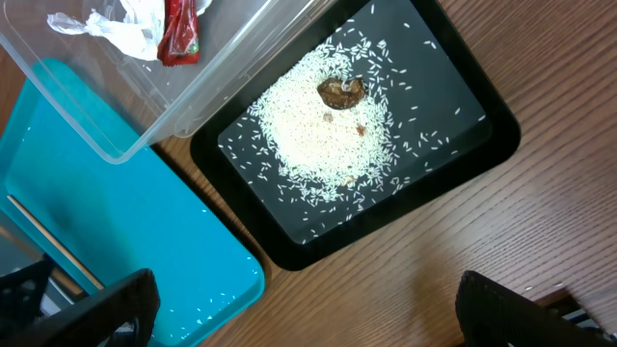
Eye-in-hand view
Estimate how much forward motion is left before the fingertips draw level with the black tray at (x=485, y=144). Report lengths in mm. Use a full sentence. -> Only counting the approach direction, the black tray at (x=485, y=144) is forward of the fingertip plane by 202 mm.
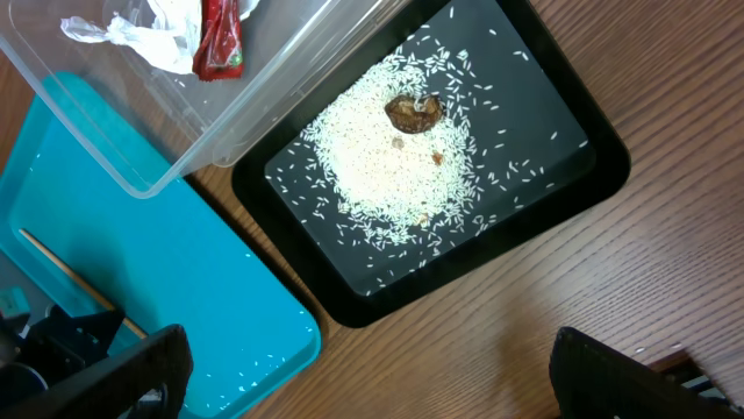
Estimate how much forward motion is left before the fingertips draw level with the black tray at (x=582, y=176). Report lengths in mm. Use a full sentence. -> Only counting the approach direction, the black tray at (x=582, y=176) is forward of the fingertip plane by 203 mm.
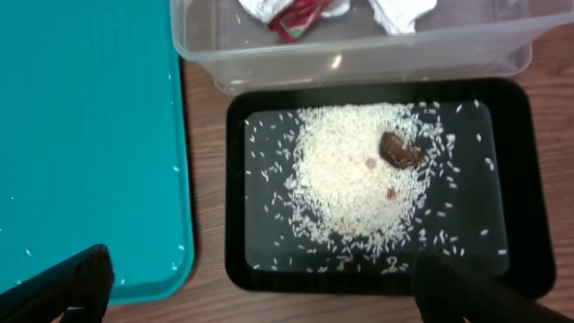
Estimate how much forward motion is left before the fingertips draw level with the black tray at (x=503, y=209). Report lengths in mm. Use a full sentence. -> Only counting the approach direction, the black tray at (x=503, y=209) is forward of the fingertip plane by 171 mm.
